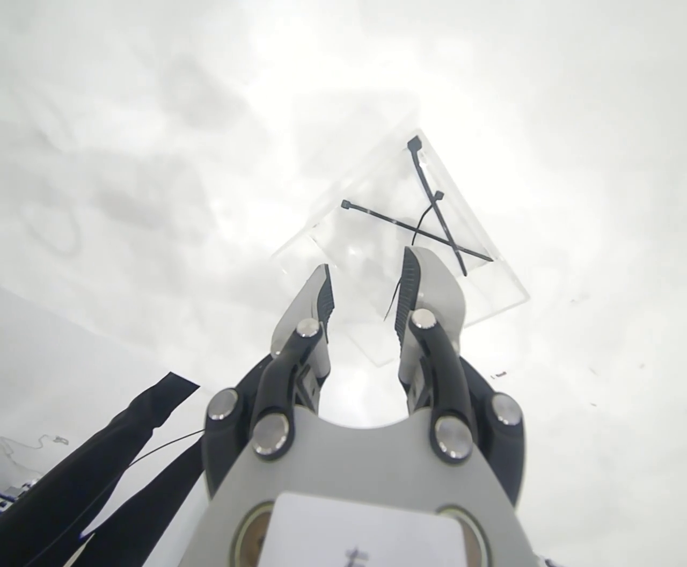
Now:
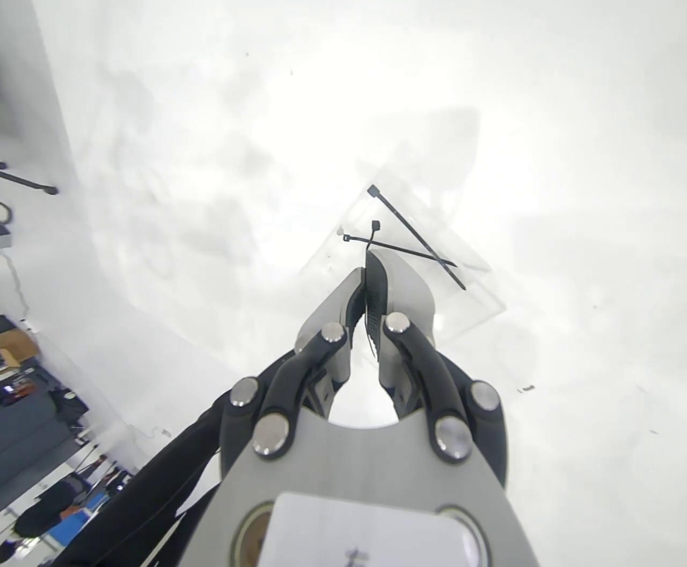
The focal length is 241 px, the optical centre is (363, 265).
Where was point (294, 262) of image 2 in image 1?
[265, 244]
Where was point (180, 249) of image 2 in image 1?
[90, 217]
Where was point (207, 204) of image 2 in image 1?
[138, 158]
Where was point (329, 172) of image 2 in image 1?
[323, 138]
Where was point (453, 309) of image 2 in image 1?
hidden
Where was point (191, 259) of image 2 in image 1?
[108, 231]
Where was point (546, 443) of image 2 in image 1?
hidden
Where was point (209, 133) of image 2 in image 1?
[146, 56]
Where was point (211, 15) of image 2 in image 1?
out of view
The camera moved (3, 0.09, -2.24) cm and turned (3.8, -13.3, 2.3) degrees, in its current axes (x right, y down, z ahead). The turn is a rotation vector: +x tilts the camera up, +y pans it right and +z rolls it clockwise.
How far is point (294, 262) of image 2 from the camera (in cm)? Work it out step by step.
In image 1: (265, 244)
Lens distortion: small
With the camera's turn undone = (265, 244) rotated by (-3.8, 13.3, -2.3) degrees = (325, 264)
Shift in x = 325 - 294 = 31 px
Pixels from centre = 325 - 363 = -38 px
Depth = (focal length × move right - pixels from centre × move ahead) / shift = (241 × 3 - (-38) × (-2.24)) / 31 = (723 - 85.12) / 31 = 637.88 / 31 = 20.6 cm
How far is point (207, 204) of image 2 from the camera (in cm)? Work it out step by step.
In image 1: (138, 158)
Lens distortion: small
With the camera's turn undone = (138, 158) rotated by (-3.8, 13.3, -2.3) degrees = (226, 198)
Shift in x = 226 - 207 = 19 px
Pixels from centre = 226 - 363 = -137 px
Depth = (focal length × move right - pixels from centre × move ahead) / shift = (241 × 3 - (-137) × (-2.24)) / 19 = (723 - 306.88) / 19 = 416.12 / 19 = 21.9 cm
